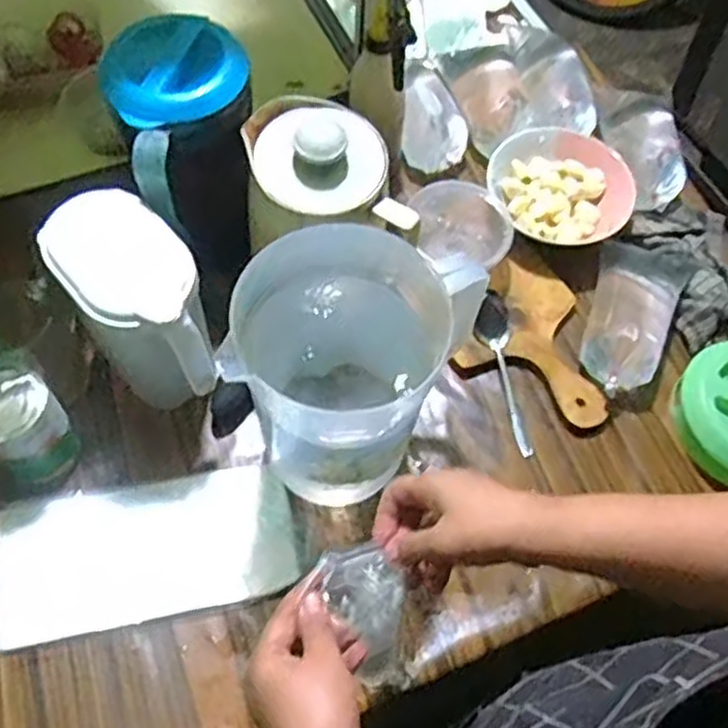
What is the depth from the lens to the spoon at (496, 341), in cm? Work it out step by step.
Edges: (492, 290), (522, 456)
Real size across the view ≈ 17.4 cm
Size in pixels = sqrt((522 - 492)^2 + (456 - 290)^2) = 169 px
Focal length ≈ 770 px
Depth = focal length * real size / size in pixels = 770 * 17.4 / 169 = 79.3 cm
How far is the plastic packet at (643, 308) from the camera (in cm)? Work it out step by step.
Edges: (642, 248), (610, 396)
Real size across the view ≈ 16.1 cm
Size in pixels = sqrt((642 - 610)^2 + (396 - 248)^2) = 151 px
Depth = focal length * real size / size in pixels = 770 * 16.1 / 151 = 82.1 cm
